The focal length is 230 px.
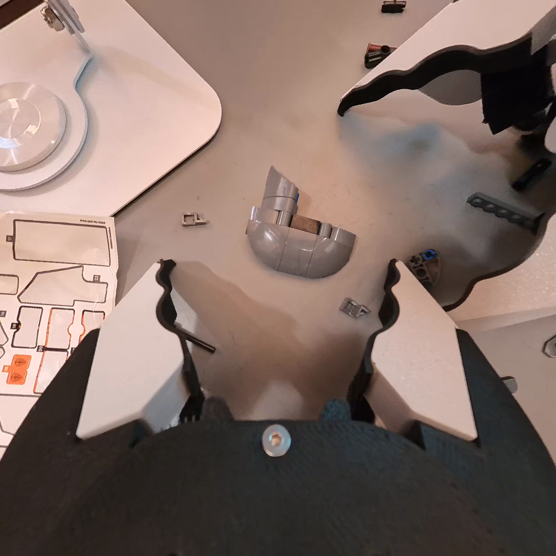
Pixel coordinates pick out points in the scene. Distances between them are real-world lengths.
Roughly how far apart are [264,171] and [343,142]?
0.057 m

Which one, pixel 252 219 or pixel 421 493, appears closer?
pixel 421 493

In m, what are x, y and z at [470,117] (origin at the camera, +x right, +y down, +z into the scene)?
(0.132, -0.110, 0.160)

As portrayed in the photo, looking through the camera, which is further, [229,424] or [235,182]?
[235,182]

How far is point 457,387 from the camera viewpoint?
6.3 cm

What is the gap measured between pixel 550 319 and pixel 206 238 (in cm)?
21.2

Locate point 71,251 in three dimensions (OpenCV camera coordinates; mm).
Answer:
(-124, -16, 140)

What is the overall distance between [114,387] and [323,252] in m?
0.109

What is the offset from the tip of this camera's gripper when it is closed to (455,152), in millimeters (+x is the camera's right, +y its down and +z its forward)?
(119, -68, 4)

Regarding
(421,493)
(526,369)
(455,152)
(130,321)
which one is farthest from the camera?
(455,152)

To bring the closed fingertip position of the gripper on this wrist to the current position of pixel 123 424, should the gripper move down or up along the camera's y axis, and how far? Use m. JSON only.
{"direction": "down", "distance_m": 0.050}

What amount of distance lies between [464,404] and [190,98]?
214 mm

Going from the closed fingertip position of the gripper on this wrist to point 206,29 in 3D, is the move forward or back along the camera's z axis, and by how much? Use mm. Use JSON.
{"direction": "forward", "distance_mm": 22}

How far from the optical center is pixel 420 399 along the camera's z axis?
0.198 feet

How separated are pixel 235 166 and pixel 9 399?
19.0cm

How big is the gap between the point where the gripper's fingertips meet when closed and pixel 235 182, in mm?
55

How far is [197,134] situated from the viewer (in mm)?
156

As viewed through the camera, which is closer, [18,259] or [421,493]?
[421,493]

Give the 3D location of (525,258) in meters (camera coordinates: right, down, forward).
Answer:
(0.096, -0.008, 0.090)

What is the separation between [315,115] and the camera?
16.1cm

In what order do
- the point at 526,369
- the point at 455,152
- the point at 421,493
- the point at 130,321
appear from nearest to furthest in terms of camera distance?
1. the point at 421,493
2. the point at 130,321
3. the point at 526,369
4. the point at 455,152

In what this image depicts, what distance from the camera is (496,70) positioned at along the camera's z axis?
0.332ft

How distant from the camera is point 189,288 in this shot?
143 mm

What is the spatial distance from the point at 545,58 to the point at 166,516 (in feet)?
0.658

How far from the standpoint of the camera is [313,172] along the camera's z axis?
0.155m

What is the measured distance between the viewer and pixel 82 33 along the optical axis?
16.9 centimetres

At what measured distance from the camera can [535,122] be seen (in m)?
0.148
